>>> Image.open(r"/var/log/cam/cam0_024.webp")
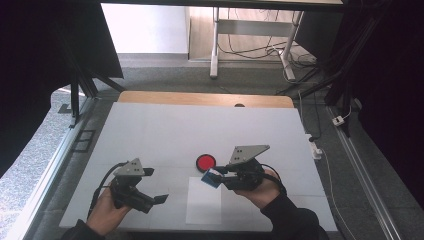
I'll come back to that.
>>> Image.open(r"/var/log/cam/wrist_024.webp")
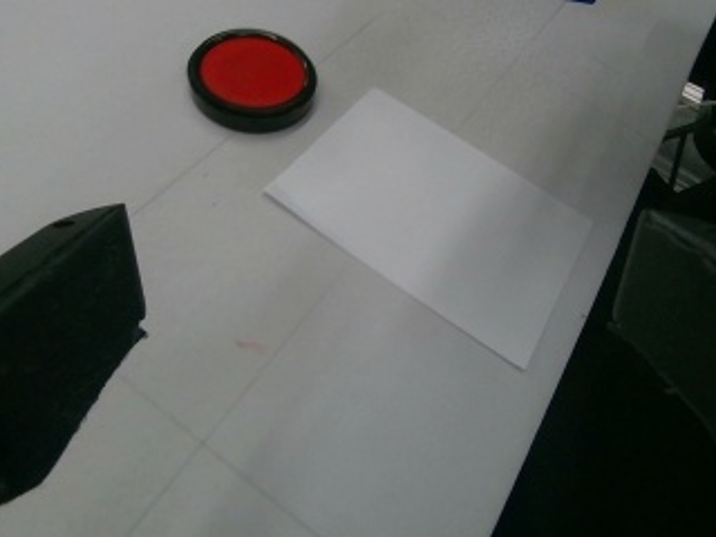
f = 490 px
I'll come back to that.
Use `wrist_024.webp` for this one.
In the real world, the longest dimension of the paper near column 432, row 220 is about 15 centimeters.
